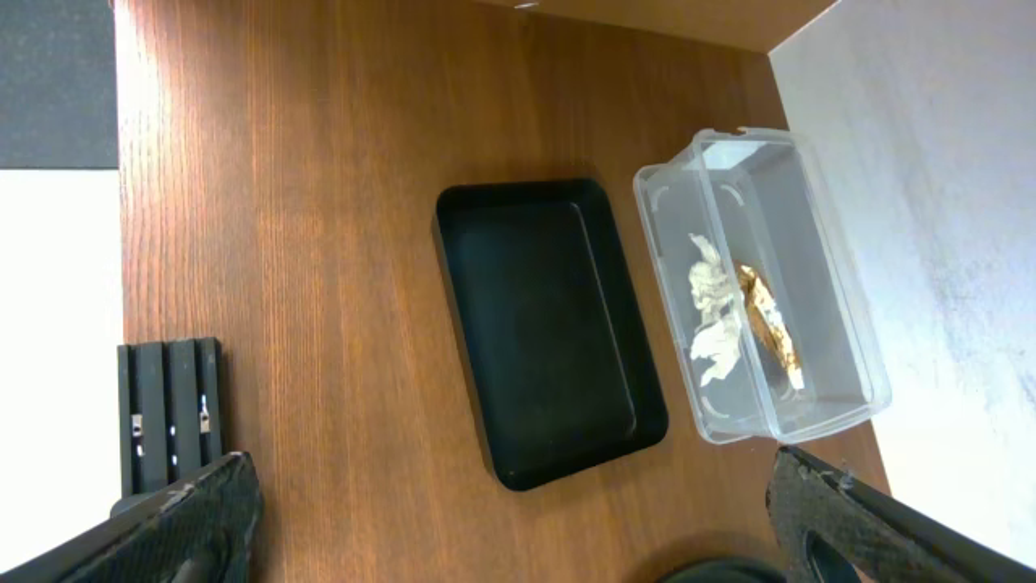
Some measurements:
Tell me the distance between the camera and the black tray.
51.6 cm
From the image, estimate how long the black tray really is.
28.2 cm
